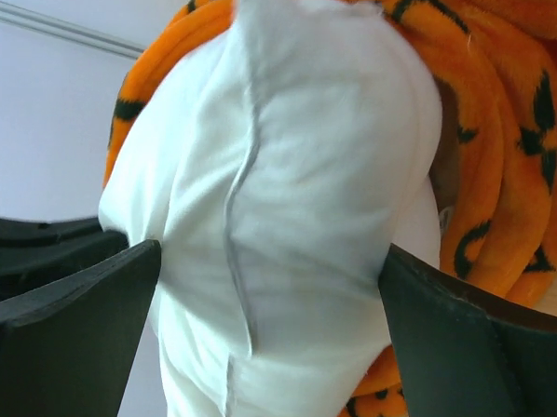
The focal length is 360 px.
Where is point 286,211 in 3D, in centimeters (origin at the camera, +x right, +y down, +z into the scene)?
(0.3, 0.1, 12.6)

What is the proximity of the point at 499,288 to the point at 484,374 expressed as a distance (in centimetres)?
12.7

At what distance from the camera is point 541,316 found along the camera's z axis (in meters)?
0.075

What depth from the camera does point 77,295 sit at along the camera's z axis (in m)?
0.091

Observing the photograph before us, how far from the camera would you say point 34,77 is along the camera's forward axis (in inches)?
31.07

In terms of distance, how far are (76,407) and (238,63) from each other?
0.352 ft

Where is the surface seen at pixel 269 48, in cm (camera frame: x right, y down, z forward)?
(-0.3, -5.1, 11.5)

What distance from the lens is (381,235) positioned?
0.126 metres

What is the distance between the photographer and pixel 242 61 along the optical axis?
0.116m

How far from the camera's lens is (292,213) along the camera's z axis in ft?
0.411

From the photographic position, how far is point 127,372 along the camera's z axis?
0.399 feet

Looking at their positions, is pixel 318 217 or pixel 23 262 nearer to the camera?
pixel 318 217

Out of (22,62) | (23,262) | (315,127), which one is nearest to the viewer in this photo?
(315,127)

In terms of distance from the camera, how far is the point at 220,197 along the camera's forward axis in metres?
0.130

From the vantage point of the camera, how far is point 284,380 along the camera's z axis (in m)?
0.148

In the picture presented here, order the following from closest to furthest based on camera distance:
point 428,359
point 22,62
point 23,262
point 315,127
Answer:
point 428,359 → point 315,127 → point 23,262 → point 22,62

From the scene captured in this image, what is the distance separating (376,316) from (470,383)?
6.3cm

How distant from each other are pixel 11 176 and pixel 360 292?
0.870 m

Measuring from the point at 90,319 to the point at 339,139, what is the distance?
0.296 feet

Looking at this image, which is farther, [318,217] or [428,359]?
[318,217]

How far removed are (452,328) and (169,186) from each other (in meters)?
0.107

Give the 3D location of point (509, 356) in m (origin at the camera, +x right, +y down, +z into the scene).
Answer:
(0.041, 0.026, 0.063)
